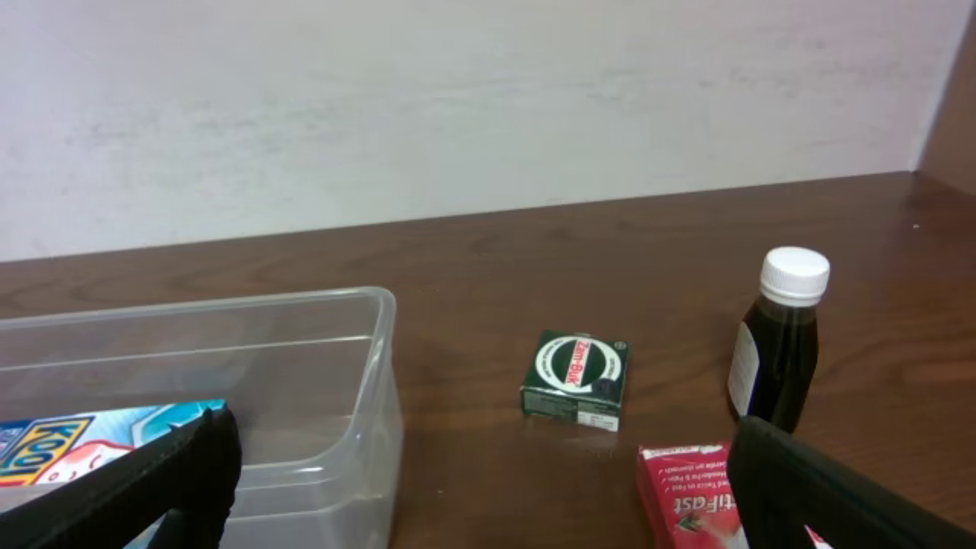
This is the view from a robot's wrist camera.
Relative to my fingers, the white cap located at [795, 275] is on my right.
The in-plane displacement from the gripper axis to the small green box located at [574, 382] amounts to 0.056 meters to the right and 0.123 meters down.
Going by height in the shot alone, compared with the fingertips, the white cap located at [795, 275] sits higher.
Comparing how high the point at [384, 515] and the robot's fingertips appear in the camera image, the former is lower.
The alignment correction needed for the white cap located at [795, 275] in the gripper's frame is 0.156 meters to the right and 0.033 meters down.
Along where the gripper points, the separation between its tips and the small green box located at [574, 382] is 0.186 meters.
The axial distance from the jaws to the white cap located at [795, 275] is 0.154 meters.
